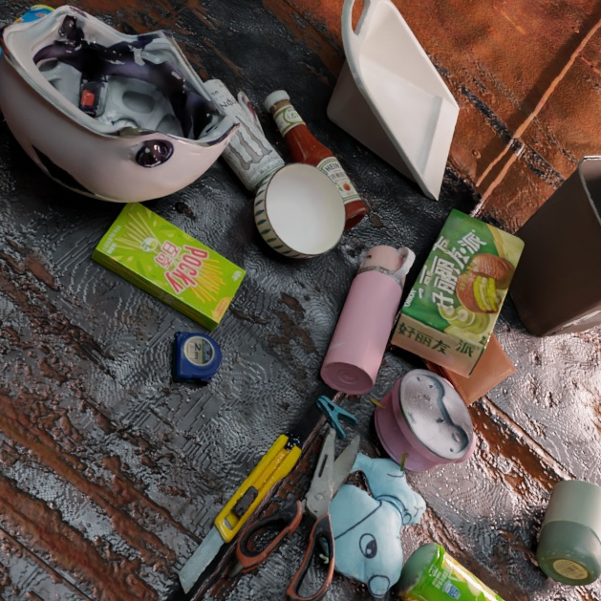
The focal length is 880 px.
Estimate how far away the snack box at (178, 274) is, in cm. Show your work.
Endpoints: (109, 227), (231, 301)
Physical size: about 16.1 cm
Size in pixels = sqrt((231 - 109)^2 + (301 - 227)^2) = 143 px
Distance = focal length * physical size / size in pixels = 880 * 16.1 / 143 = 99.1 cm
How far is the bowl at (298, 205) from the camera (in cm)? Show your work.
Endpoints: (298, 163), (298, 258)
Physical size: about 11.7 cm
Size in pixels = 258 - 163 = 95 px
Distance = focal length * physical size / size in pixels = 880 * 11.7 / 95 = 108.4 cm
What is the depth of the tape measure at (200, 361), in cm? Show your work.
Endpoints: (197, 332), (197, 382)
Physical size: about 5.4 cm
Size in pixels = 382 - 332 = 50 px
Distance = focal length * physical size / size in pixels = 880 * 5.4 / 50 = 95.0 cm
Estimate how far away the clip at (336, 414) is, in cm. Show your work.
Endpoints: (320, 396), (354, 424)
Physical size: about 5.2 cm
Size in pixels = sqrt((354 - 320)^2 + (424 - 396)^2) = 44 px
Distance = focal length * physical size / size in pixels = 880 * 5.2 / 44 = 104.0 cm
